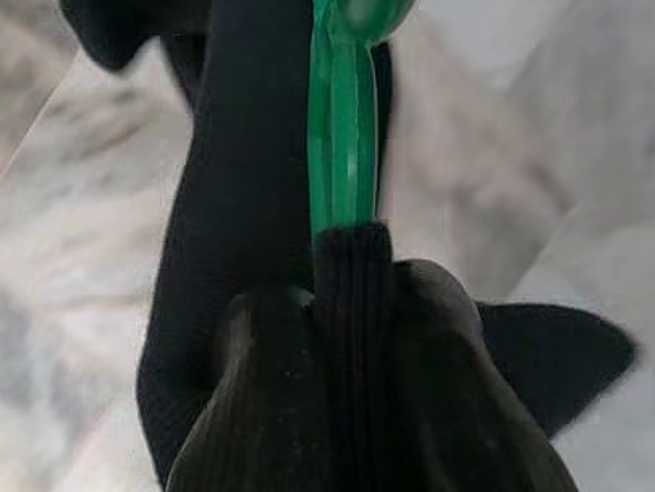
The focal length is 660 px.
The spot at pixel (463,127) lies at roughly eighty-two centimetres from the camera.
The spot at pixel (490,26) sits eighty-six centimetres from the camera.
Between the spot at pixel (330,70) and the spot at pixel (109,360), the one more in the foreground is the spot at pixel (330,70).
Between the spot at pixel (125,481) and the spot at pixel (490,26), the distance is seventy centimetres.
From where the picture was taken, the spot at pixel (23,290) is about eighty-one centimetres away.
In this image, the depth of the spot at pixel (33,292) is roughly eighty centimetres.
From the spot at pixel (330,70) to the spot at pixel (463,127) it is seventy-five centimetres.
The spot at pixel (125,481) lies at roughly seventy centimetres from the camera.
